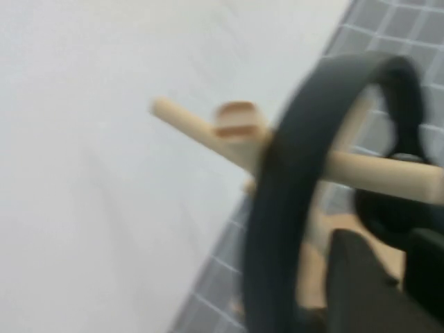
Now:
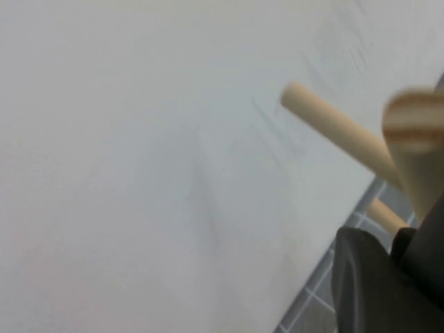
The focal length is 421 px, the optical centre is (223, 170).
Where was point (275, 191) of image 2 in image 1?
[176, 172]
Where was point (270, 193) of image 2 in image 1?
[171, 175]
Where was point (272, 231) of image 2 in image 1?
[176, 209]
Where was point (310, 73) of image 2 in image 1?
[200, 68]
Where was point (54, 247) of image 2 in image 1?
out of view
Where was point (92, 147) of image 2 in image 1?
out of view
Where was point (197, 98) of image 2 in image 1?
[96, 91]
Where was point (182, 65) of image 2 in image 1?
[80, 62]
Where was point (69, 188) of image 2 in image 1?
out of view
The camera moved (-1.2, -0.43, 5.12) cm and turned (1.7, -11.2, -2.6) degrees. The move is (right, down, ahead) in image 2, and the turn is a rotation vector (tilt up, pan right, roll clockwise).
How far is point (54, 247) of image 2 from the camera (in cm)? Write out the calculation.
Same point in image 1: out of view, so can't triangulate
Depth ≈ 29.3 cm
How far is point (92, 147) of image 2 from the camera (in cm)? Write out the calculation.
Same point in image 1: out of view, so can't triangulate
Depth ≈ 28.1 cm
